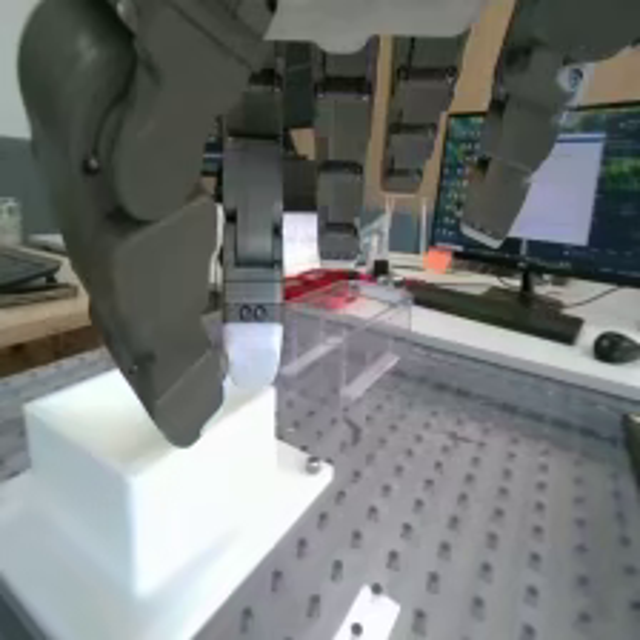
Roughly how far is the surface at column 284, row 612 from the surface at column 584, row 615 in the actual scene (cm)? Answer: 16.1 cm
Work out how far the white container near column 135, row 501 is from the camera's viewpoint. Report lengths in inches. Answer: 7.4 in from the camera.
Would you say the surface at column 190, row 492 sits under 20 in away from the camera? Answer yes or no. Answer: yes
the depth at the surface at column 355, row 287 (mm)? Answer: 566 mm, roughly.
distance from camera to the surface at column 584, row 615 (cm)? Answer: Maybe 20.9 cm.
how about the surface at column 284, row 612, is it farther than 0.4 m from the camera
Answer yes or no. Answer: no
